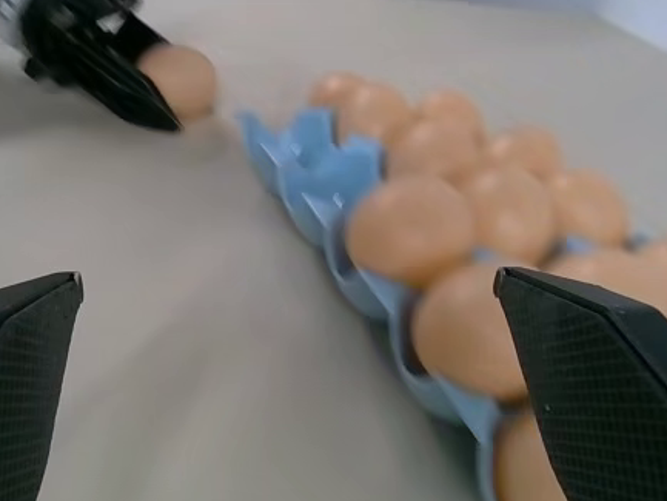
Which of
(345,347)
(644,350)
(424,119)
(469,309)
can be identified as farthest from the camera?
(424,119)

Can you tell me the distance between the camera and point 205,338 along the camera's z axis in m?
0.215

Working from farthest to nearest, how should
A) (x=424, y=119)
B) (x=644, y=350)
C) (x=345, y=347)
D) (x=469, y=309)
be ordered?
(x=424, y=119), (x=345, y=347), (x=469, y=309), (x=644, y=350)

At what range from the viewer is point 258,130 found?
0.284 m

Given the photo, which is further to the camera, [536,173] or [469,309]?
[536,173]

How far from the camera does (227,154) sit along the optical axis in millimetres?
323

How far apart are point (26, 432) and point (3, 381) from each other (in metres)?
0.010

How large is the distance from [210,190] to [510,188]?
137mm

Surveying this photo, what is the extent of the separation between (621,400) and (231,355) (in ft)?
0.509

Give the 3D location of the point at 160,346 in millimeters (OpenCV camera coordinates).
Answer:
(-60, 33, 207)

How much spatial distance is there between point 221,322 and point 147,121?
149mm

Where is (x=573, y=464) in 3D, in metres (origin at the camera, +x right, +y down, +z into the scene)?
(0.032, 0.029, 0.085)

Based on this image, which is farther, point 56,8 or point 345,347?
point 56,8

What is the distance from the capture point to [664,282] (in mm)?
225

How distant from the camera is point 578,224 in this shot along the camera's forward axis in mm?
259

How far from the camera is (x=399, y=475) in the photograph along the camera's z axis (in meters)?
0.190

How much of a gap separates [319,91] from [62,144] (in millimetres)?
144

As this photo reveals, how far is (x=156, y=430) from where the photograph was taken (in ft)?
0.591

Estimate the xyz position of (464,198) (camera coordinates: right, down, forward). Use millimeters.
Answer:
(47, -19, 227)

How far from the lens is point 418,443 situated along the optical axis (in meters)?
0.202

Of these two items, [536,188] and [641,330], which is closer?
[641,330]

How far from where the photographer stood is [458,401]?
177 millimetres

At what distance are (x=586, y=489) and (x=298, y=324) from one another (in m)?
0.157
